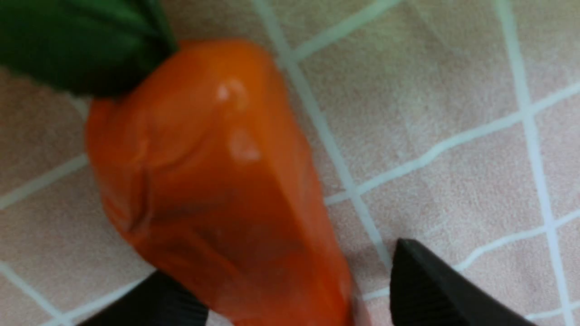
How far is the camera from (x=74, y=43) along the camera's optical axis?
72 millimetres

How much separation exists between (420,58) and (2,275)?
12.4cm

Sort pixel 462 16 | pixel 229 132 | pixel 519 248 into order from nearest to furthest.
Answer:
pixel 229 132, pixel 462 16, pixel 519 248

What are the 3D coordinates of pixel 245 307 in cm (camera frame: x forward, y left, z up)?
(9.6, 1.1, -3.3)

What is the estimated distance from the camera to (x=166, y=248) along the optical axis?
82mm

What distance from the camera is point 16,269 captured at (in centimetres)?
11.2

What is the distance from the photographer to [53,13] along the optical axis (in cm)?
7.0

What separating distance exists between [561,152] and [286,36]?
83mm

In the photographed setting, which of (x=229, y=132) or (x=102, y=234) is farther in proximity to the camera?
(x=102, y=234)

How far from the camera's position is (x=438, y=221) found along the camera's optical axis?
117mm

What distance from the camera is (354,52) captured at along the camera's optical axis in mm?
95

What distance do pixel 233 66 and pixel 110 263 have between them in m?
0.073

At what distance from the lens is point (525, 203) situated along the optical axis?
0.119 m

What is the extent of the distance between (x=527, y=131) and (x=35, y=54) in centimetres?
11.4

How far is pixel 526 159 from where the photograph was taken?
0.113 m

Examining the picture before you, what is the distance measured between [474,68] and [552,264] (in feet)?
0.241

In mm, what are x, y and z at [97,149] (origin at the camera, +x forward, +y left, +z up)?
(74, 35, 3)

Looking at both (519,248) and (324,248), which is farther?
(519,248)

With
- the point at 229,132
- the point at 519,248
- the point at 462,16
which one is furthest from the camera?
the point at 519,248

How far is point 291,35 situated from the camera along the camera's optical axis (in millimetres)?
91

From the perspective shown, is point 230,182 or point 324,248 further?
point 324,248

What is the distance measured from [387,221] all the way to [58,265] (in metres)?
0.092

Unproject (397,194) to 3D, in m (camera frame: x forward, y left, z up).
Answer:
(0.112, -0.029, -0.007)
